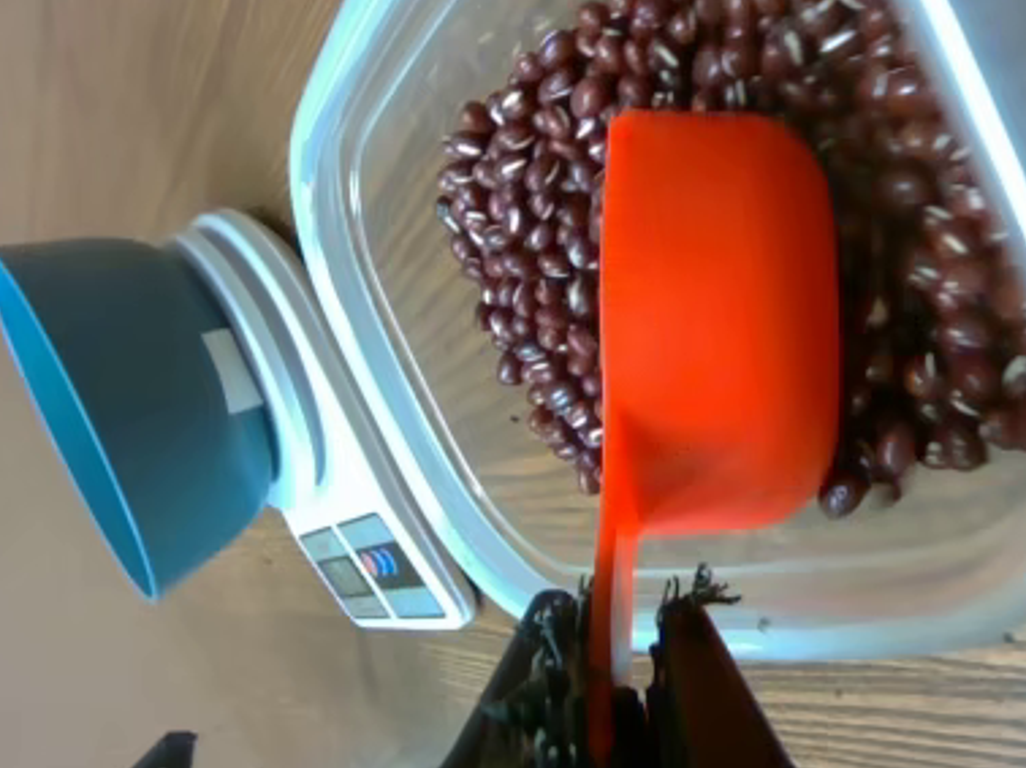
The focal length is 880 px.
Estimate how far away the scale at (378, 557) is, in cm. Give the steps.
Actual size ≈ 21.2 cm
Opposite edges: (199, 220), (415, 628)
Size in pixels = √((415 − 199)² + (628 − 220)²) = 462 px
Depth = focal length × actual size / size in pixels = 880 × 21.2 / 462 = 40.4 cm
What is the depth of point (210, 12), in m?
0.375
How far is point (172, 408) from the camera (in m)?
0.335
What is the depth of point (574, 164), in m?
0.165
